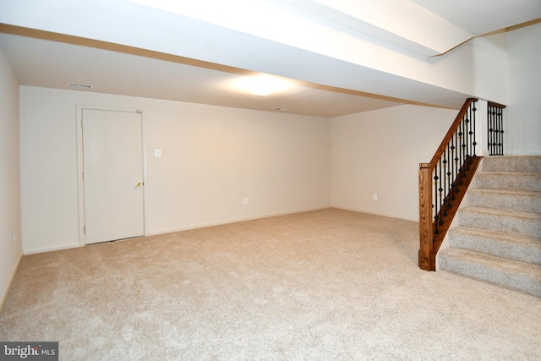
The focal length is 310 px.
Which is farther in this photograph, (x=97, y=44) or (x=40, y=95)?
(x=40, y=95)

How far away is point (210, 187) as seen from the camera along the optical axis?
5.57 m

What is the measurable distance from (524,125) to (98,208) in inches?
254

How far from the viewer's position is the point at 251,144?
6066 millimetres

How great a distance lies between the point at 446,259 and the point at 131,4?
3414 mm

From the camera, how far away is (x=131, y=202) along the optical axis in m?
4.80

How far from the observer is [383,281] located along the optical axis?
2979mm

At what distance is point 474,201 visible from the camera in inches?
144

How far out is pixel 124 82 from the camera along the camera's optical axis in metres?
3.90

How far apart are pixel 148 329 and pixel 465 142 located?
4.51 m

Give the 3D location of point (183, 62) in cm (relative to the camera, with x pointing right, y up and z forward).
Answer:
(-90, 123, 319)

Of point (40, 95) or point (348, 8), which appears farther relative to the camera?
point (40, 95)

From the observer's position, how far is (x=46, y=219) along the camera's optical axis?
416 centimetres

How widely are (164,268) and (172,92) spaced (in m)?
2.53

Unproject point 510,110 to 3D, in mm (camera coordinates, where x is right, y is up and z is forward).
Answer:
(3633, 1060, 4609)

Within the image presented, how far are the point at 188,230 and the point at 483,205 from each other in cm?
428

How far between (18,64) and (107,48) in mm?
1187

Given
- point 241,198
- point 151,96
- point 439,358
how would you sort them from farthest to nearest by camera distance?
point 241,198 > point 151,96 > point 439,358

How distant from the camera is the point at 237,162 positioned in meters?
5.90

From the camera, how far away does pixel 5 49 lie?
8.99 ft

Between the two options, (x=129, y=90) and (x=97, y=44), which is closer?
(x=97, y=44)

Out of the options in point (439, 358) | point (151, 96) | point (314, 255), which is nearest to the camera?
point (439, 358)

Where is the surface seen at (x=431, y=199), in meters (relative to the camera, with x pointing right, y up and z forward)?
(1.71, -0.21, 3.25)
